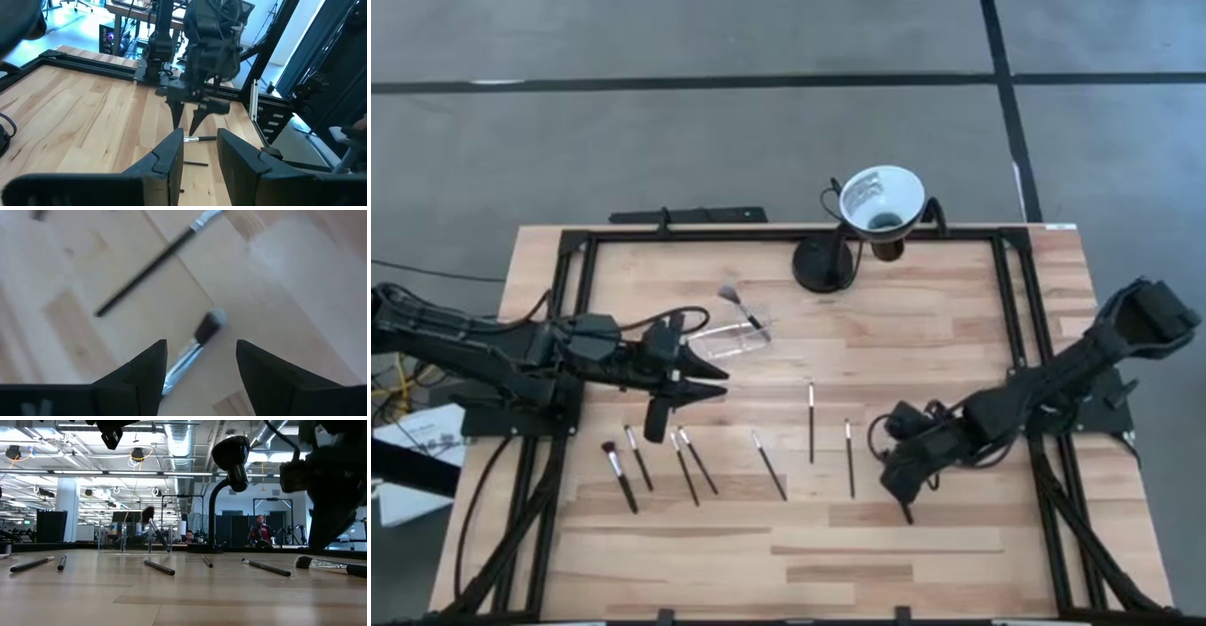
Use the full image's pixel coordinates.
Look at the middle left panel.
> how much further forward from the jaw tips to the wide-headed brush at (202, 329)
2.6 cm.
